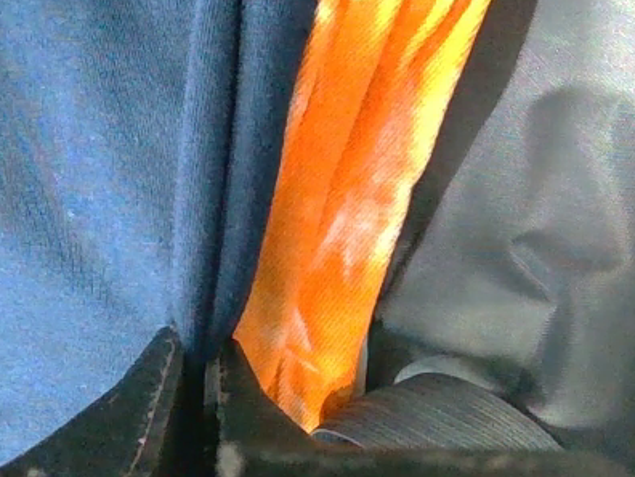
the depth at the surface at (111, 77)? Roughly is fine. 14 cm
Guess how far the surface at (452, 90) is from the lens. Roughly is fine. 14 cm
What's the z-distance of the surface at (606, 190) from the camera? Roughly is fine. 14 cm
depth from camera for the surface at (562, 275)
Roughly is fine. 14 cm
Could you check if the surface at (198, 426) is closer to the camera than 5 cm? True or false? false
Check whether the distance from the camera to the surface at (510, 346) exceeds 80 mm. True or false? true
